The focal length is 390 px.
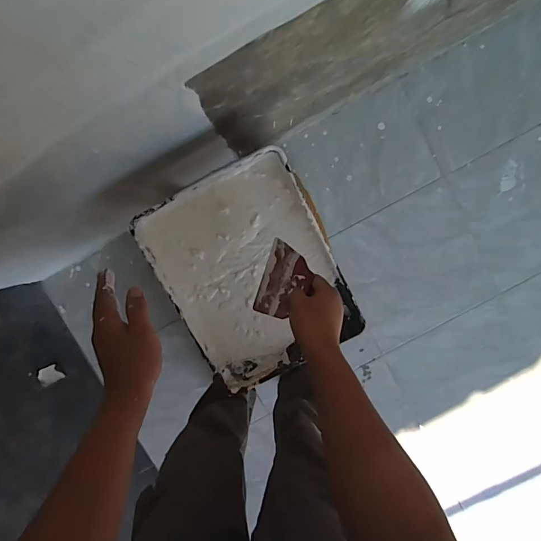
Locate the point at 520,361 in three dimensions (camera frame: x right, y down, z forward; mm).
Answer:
(753, 274, 1177)

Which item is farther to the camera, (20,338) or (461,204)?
(20,338)

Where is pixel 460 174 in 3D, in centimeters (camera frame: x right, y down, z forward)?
(54.6, -27.5, 112.3)

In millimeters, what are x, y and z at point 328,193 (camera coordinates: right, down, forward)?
(168, -225, 1135)

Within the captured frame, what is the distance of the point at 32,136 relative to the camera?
370mm

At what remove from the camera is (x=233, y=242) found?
0.690 metres

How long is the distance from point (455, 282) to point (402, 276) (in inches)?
5.88

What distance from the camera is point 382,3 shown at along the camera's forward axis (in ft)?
1.645

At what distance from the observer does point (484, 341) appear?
1165 mm

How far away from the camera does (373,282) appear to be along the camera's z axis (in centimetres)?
116.9

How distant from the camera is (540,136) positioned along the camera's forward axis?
1.103 m

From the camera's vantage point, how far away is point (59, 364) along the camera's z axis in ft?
4.110

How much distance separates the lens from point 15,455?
1.327 meters

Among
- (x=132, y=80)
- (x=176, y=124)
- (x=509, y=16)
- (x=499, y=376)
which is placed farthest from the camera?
(x=499, y=376)

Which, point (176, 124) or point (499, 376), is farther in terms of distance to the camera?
point (499, 376)

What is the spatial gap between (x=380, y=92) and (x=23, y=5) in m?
1.037

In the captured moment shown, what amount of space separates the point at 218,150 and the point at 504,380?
1.078 metres

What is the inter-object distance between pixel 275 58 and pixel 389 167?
71.3 centimetres

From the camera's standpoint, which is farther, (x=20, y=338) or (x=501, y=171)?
(x=20, y=338)

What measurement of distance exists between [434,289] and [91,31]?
1088mm

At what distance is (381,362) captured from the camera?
1.191 meters

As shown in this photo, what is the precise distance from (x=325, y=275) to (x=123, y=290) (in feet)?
2.373

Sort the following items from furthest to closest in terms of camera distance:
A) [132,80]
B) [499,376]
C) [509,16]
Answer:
[499,376] > [509,16] > [132,80]
